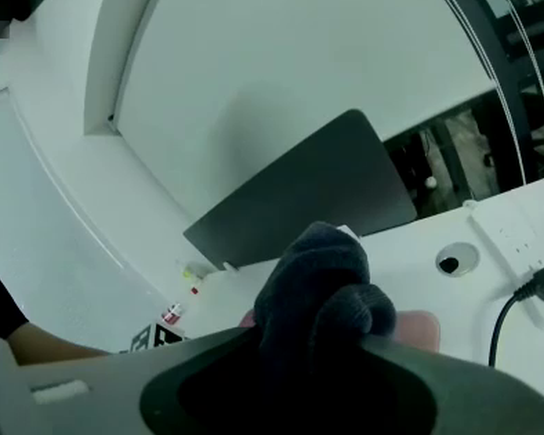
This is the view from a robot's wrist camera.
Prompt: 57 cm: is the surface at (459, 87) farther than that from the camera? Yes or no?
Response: No

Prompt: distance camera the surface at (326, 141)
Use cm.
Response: 33.4 cm from the camera.

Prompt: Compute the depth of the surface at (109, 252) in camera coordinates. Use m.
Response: It's about 0.855 m away.

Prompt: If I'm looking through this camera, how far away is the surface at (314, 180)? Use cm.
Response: Its depth is about 39.3 cm.

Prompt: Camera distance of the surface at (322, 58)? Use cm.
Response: Somewhere near 40.0 cm.

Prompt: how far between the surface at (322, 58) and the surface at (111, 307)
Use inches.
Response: I get 47.0 in.

